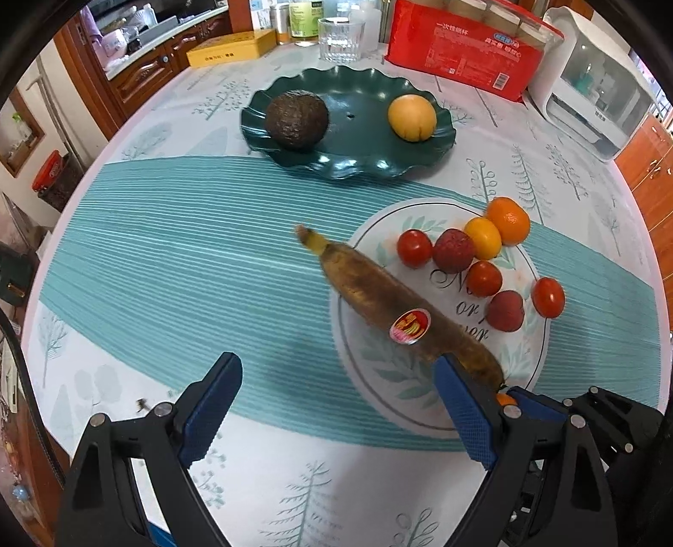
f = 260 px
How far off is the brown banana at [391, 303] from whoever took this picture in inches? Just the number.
6.0

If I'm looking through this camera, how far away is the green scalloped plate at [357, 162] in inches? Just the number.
9.1

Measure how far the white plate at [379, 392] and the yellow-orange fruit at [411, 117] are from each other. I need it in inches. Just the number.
9.8

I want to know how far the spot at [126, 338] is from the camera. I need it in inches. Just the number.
6.6

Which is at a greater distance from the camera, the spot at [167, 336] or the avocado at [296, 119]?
avocado at [296, 119]

